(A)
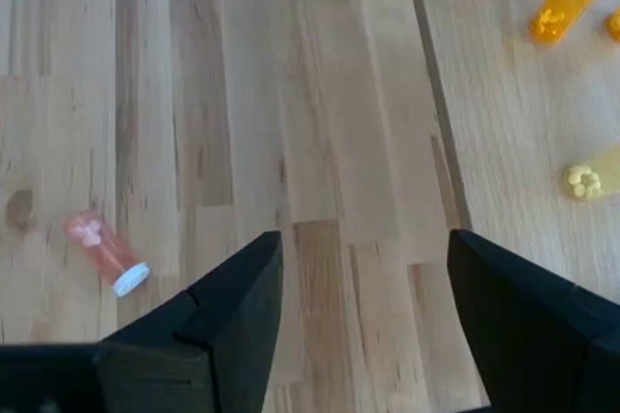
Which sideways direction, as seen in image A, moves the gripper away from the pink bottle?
Right.
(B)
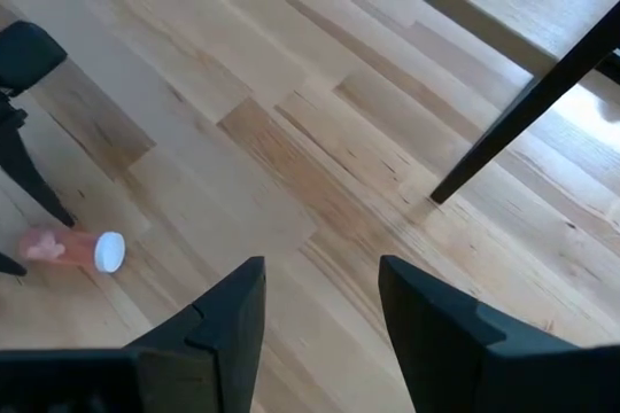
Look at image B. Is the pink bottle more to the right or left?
Left.
